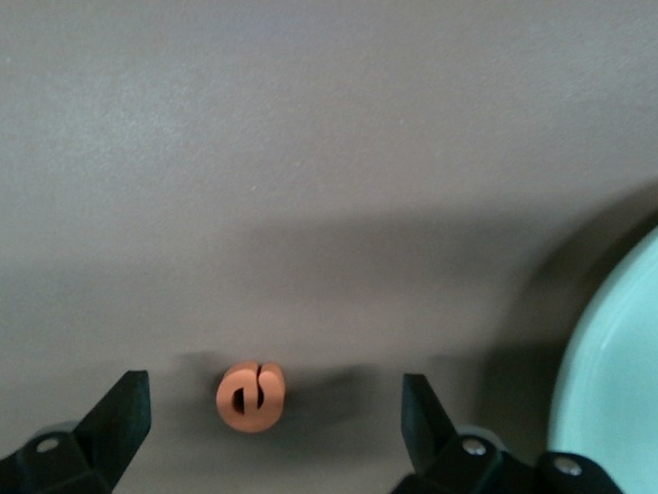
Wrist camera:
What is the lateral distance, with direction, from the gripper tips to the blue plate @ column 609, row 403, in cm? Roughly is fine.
12 right
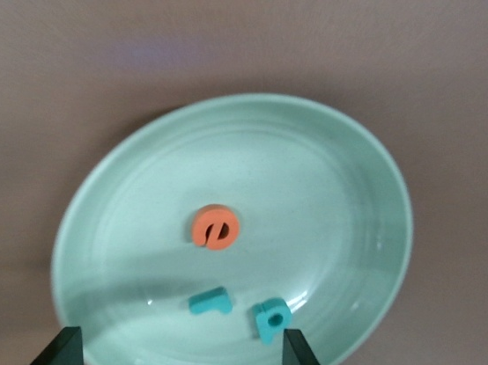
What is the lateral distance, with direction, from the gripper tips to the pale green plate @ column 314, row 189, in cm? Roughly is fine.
7 right
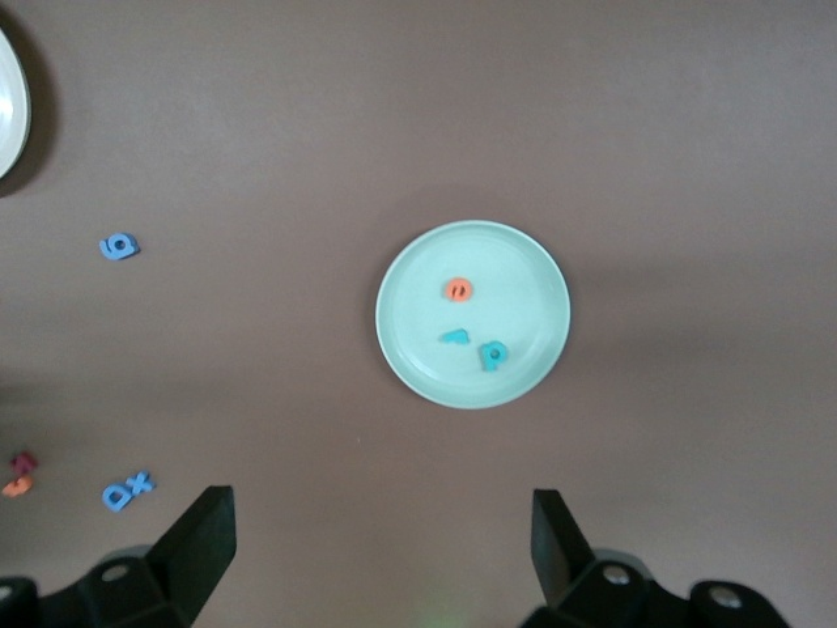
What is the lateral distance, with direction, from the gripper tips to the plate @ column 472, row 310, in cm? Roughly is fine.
7 right
